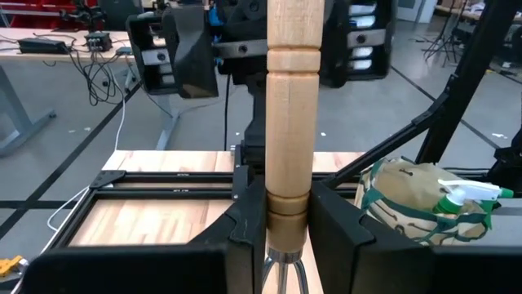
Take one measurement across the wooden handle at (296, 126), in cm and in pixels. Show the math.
True size ≈ 1.6 cm
Edge pixels: (265, 125), (314, 127)
Size in the image = √((314 − 265)² + (127 − 125)²) = 49 px
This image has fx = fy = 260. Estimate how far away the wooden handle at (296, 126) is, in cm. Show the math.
Depth = focal length × true size ÷ size in the image = 260 × 1.6 ÷ 49 = 8.5 cm
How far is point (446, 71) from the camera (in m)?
4.10
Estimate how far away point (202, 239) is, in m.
0.06
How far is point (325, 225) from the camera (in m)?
0.08
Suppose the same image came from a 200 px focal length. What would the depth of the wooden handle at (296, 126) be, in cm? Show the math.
Depth = focal length × true size ÷ size in the image = 200 × 1.6 ÷ 49 = 6.5 cm
